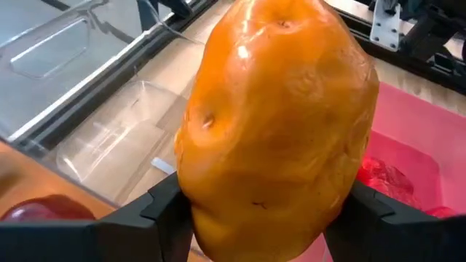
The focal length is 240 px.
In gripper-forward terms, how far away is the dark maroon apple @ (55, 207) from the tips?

About 3.4 centimeters along the axis.

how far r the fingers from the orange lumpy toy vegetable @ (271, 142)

5.2 centimeters in a straight line.

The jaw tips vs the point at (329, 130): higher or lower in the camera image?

The jaw tips are lower in the camera image.

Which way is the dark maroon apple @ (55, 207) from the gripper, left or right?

Left, no doubt.

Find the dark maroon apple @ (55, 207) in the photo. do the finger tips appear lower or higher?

In the photo, the finger tips appear higher than the dark maroon apple @ (55, 207).

